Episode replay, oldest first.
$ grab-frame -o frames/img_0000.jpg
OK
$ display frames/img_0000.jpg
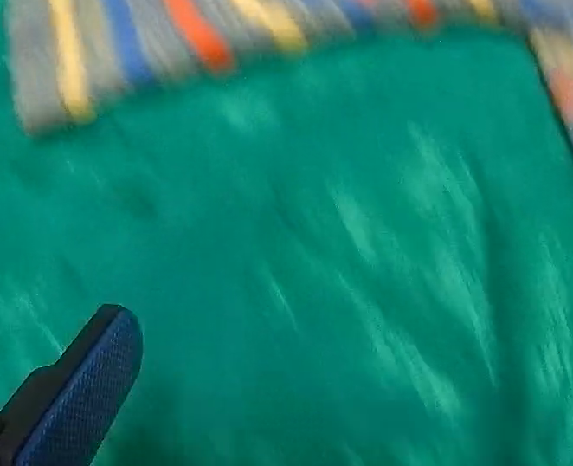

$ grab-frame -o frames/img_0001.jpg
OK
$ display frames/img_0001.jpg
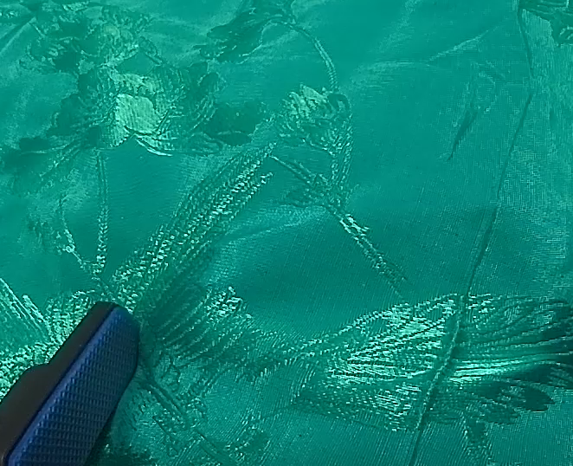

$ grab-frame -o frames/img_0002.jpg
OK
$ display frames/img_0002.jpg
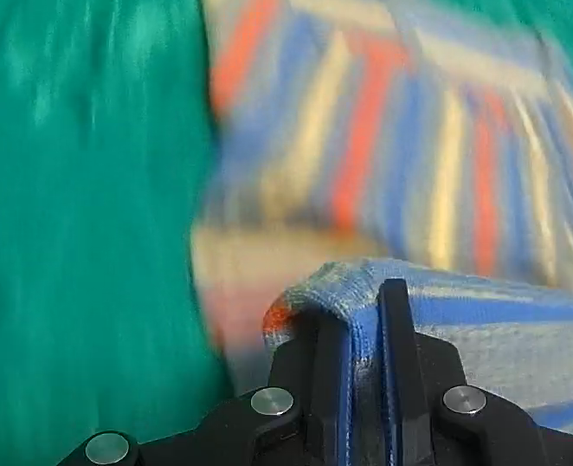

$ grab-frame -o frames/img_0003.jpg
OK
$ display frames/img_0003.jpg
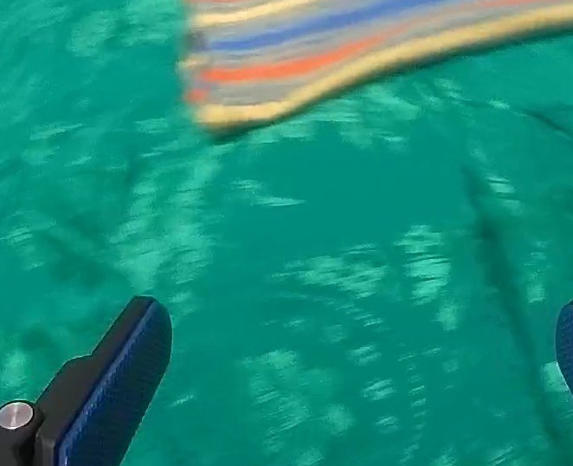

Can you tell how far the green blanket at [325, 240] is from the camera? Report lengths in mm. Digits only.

213

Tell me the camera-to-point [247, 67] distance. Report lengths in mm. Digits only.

281

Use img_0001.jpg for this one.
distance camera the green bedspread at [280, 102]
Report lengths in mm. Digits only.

123

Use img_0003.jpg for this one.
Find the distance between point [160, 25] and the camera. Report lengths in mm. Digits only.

337

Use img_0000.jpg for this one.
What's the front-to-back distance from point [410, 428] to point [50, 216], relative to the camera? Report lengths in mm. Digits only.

26

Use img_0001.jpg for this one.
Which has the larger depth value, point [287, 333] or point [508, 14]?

point [508, 14]

